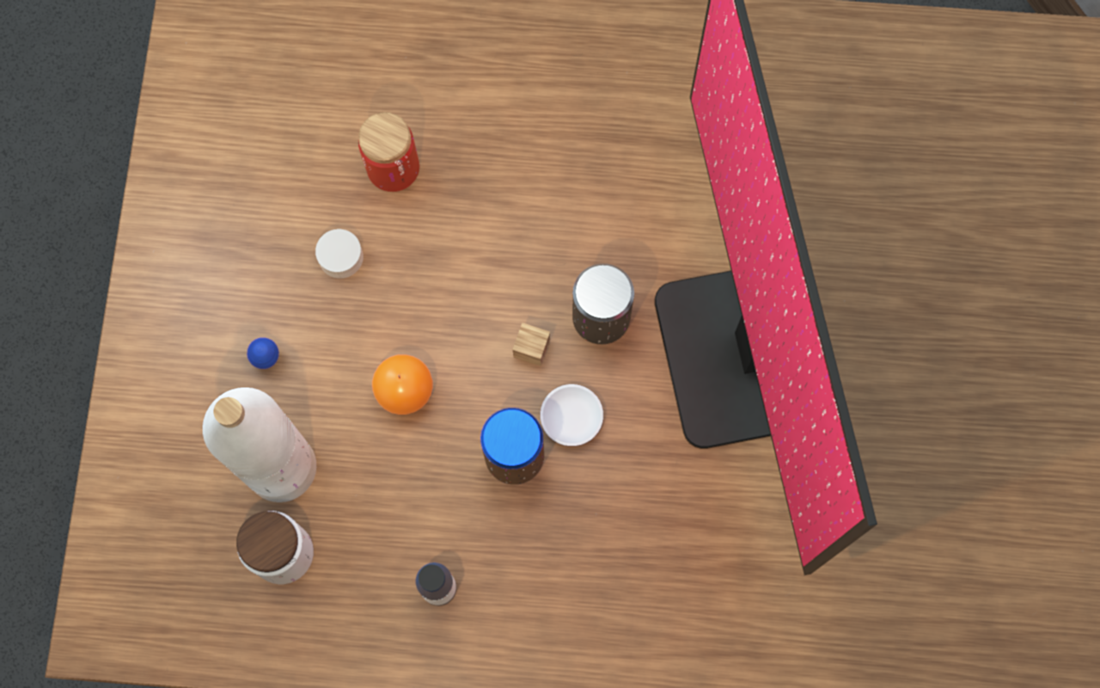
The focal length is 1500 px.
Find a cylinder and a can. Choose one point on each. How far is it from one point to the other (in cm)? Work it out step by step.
Cylinder: pixel (339, 254), depth ≈ 190.9 cm
Can: pixel (513, 445), depth ≈ 175.6 cm
Gap across the image ≈ 32.4 cm
Depth gap = 190.9 - 175.6 = 15.3 cm
Distance = √(gap across the image² + depth gap²) = √(32.4² + 15.3²) = 35.8 cm
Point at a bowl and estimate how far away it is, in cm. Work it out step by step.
Location: (571, 414)
Opposite edges: (571, 384), (571, 445)
Size in the image = 445 - 384 = 61 px
Real size ≈ 7.5 cm
Depth = focal length × real size / size in the image = 1500 × 7.5 / 61 = 184.4 cm
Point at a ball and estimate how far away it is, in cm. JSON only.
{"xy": [262, 353], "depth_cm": 186.2}
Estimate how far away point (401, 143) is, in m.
1.86
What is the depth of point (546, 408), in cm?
186.9
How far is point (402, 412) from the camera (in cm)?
184.0
